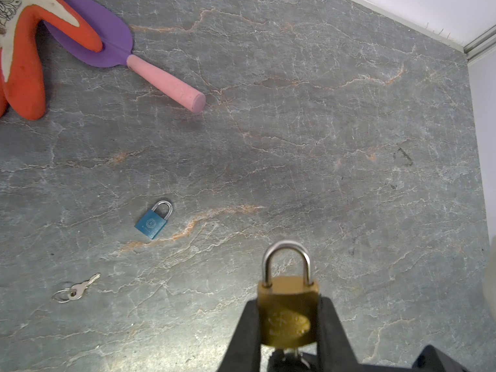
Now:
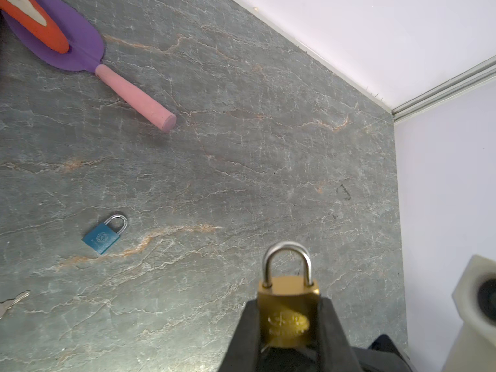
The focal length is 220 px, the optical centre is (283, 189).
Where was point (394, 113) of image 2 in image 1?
[467, 50]
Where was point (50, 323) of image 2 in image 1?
[119, 301]
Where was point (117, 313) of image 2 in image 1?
[173, 293]
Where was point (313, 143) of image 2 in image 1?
[361, 104]
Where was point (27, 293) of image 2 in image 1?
[98, 275]
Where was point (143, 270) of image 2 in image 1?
[192, 253]
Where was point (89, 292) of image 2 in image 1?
[147, 274]
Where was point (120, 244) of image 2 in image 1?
[168, 229]
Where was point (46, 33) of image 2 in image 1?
[81, 34]
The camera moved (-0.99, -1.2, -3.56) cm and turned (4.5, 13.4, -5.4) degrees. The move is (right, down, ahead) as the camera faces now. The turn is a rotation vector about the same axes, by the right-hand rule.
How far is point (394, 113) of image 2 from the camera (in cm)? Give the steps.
Same point in image 1: (467, 50)
Lens distortion: small, but non-square pixels can throw off triangulation
Depth ≈ 72.6 cm
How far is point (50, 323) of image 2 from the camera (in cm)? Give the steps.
Same point in image 1: (119, 301)
Lens distortion: small, but non-square pixels can throw off triangulation
Depth ≈ 21.9 cm
